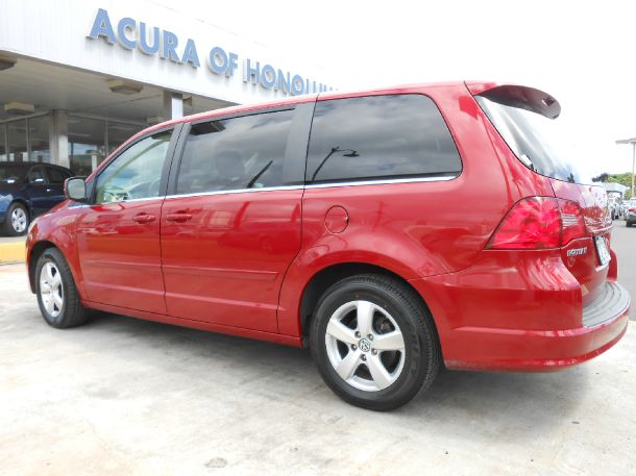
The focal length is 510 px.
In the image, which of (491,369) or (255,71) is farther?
(255,71)

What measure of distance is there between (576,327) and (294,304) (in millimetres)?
1415

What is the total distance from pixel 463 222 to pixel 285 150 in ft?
3.93

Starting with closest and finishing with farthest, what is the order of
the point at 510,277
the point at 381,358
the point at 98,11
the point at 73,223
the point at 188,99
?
the point at 510,277, the point at 381,358, the point at 73,223, the point at 98,11, the point at 188,99

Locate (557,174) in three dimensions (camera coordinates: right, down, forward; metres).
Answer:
(1.17, -0.31, 2.50)

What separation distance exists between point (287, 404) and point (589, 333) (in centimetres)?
156

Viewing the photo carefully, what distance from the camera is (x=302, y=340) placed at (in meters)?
2.95

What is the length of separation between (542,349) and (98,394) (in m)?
2.40

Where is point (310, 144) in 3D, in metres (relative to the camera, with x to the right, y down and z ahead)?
(-0.05, -0.54, 2.94)

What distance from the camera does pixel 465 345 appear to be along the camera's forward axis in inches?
94.2

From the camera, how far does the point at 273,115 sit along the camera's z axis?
10.5 feet

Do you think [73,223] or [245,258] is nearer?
[245,258]

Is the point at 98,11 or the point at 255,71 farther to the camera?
the point at 255,71

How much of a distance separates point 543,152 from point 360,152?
921mm

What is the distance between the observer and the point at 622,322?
105 inches

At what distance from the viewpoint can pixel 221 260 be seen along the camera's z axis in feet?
10.4

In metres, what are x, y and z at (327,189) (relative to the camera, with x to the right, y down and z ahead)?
(0.05, -0.27, 2.78)

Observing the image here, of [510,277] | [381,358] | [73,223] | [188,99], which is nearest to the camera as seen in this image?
[510,277]

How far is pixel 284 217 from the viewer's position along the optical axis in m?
2.89

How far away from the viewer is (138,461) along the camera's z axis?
2.22m

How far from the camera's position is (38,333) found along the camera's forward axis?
4.23m

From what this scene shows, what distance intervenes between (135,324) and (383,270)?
2.82 meters

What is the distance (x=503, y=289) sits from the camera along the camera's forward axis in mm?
2274
